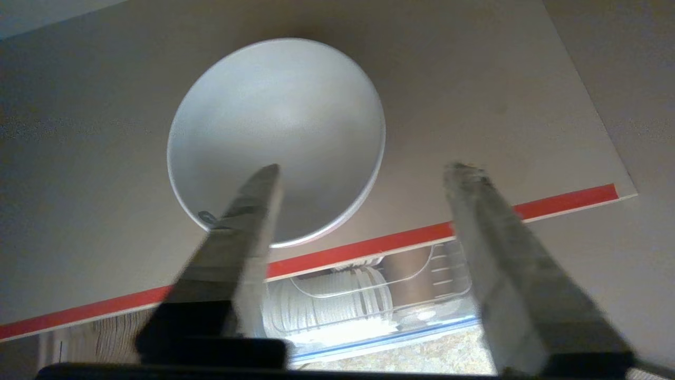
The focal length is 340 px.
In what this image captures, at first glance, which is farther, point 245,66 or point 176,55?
point 176,55

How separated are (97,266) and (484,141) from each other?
29.6 centimetres

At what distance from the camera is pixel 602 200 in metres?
0.199

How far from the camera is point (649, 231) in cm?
18.8

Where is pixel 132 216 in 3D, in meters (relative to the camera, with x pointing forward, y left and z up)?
(0.260, 0.159, -0.020)

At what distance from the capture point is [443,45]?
10.05 inches

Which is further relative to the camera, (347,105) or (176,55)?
(176,55)

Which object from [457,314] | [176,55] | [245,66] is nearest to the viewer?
[245,66]

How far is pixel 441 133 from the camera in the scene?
0.773 ft

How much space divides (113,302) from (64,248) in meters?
0.068

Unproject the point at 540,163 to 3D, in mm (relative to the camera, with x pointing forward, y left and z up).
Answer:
(217, -129, 17)

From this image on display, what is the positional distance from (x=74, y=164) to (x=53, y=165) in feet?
0.064

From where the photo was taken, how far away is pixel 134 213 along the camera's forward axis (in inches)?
10.27

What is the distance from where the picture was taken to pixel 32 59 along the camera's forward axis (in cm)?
30.8

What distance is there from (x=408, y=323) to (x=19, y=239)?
0.374m

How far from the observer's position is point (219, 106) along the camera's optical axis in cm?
20.9

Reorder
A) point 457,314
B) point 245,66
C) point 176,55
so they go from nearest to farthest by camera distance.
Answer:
1. point 245,66
2. point 176,55
3. point 457,314

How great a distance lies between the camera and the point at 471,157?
22.7cm

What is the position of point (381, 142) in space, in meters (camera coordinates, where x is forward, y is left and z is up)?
(0.178, -0.022, 0.025)

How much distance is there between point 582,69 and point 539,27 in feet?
0.160

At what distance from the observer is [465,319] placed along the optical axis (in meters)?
0.371

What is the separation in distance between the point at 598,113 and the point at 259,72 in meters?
0.212

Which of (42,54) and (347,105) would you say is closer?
(347,105)
